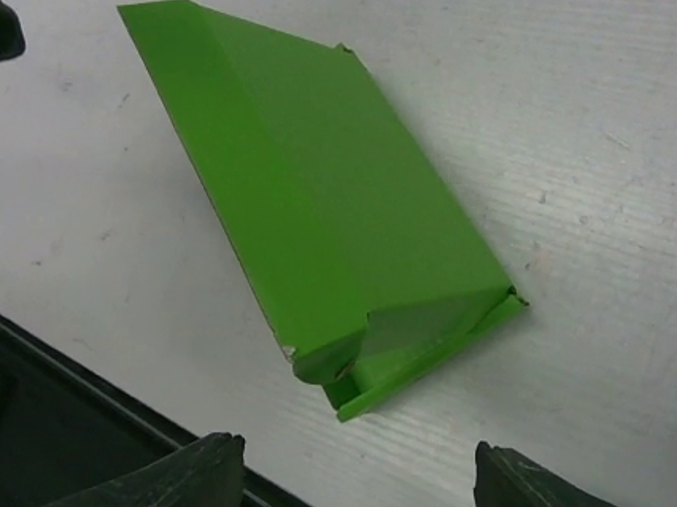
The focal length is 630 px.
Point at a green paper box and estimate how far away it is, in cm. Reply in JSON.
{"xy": [372, 274], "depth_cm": 16.7}
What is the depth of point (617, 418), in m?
0.214
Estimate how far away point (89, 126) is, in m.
0.358
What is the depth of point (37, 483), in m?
0.320
